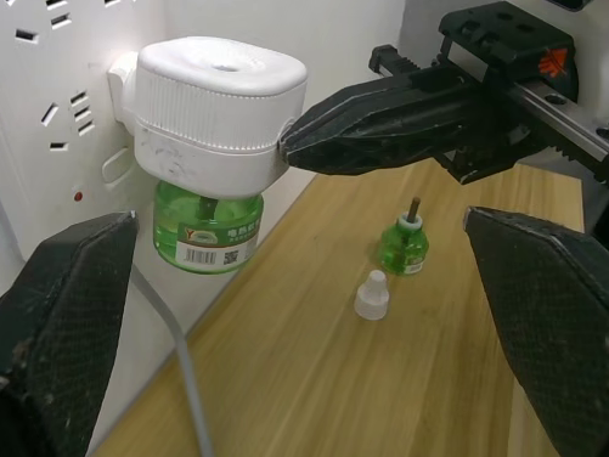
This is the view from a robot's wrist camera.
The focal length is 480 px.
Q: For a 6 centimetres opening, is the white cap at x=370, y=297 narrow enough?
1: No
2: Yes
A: 2: Yes
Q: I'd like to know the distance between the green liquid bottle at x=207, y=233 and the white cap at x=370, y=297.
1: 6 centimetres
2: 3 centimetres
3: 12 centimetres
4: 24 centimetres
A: 4: 24 centimetres
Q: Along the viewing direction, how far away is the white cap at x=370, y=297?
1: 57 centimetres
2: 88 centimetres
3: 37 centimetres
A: 3: 37 centimetres
